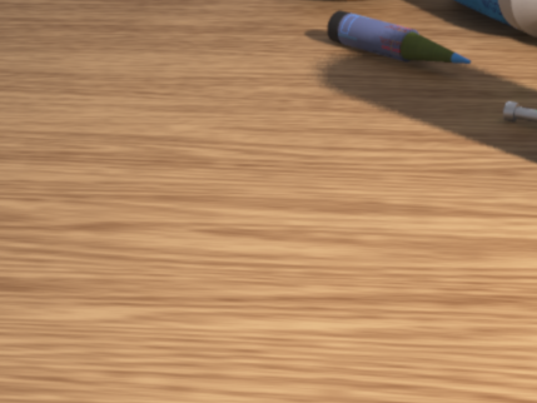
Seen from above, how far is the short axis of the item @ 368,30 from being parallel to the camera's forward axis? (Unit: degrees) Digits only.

46

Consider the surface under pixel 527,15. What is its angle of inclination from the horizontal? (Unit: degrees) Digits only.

66

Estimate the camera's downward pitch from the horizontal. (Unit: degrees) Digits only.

26

